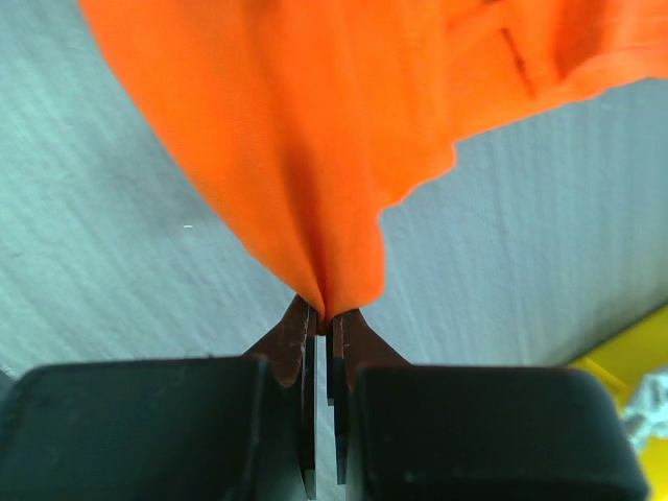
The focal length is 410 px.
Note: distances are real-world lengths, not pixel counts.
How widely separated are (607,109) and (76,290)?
1.070 ft

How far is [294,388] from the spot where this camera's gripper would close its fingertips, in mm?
80

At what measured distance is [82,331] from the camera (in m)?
0.198

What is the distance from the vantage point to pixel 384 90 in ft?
0.622

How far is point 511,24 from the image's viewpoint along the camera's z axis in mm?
201

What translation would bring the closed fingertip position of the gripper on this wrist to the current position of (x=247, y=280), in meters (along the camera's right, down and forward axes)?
(-0.044, -0.002, 0.070)

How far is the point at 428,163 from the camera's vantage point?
8.53 inches

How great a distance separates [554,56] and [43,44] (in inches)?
9.12

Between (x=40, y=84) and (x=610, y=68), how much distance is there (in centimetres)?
27.7

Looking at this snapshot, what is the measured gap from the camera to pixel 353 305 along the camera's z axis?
12.0 cm

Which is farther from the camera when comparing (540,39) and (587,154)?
(587,154)

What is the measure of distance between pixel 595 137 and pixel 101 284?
0.307 metres

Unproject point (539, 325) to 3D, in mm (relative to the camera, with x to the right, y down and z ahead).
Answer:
(167, 61, 332)

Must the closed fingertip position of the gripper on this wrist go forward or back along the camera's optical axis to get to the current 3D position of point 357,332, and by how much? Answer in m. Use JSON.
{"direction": "back", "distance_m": 0.049}

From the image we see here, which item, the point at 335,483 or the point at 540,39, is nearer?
the point at 540,39

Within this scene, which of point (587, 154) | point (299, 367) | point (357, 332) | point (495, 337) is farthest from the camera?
point (495, 337)

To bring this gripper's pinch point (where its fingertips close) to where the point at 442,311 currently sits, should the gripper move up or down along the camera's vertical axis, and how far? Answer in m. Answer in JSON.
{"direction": "down", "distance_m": 0.025}

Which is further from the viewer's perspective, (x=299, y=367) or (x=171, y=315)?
(x=171, y=315)

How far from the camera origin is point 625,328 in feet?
1.266

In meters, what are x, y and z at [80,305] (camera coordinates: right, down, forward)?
(-0.121, 0.026, 0.192)

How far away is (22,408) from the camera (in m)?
0.032

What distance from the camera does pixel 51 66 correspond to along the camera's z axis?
152 mm

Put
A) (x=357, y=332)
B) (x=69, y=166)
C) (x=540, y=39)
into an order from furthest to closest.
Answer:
1. (x=540, y=39)
2. (x=69, y=166)
3. (x=357, y=332)

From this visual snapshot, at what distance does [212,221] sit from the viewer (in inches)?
7.83

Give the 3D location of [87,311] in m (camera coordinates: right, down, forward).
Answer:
(-0.119, 0.030, 0.195)

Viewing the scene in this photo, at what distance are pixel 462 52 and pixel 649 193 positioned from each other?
21.8 cm

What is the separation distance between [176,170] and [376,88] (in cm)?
9.8
